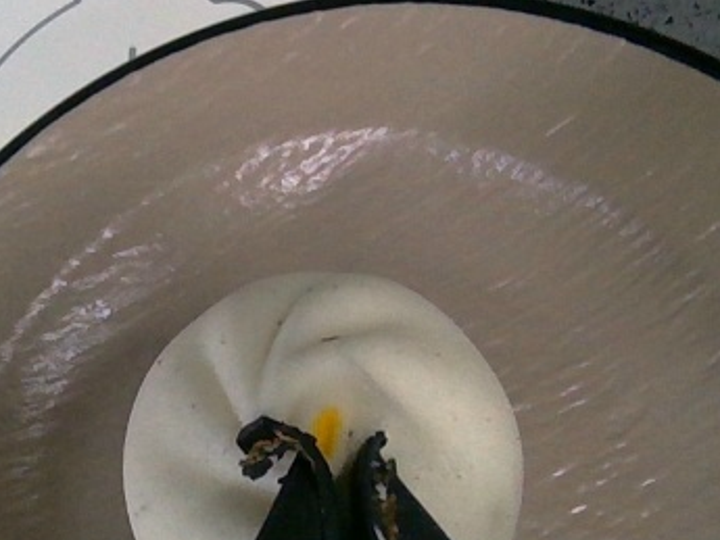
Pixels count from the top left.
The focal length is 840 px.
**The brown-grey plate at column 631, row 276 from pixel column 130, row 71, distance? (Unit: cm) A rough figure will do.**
12 centimetres

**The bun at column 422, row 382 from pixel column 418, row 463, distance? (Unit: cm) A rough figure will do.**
1 centimetre

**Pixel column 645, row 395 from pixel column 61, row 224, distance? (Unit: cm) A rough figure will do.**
13 centimetres

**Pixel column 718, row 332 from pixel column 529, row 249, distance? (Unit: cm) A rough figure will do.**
4 centimetres

